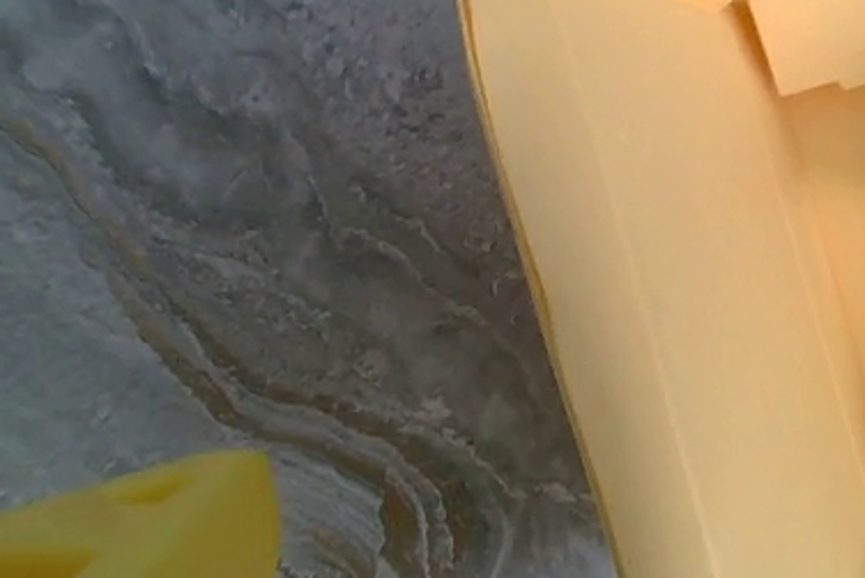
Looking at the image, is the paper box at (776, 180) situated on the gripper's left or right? Pretty sure it's right.
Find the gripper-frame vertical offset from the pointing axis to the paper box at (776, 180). It's 2.9 cm down.
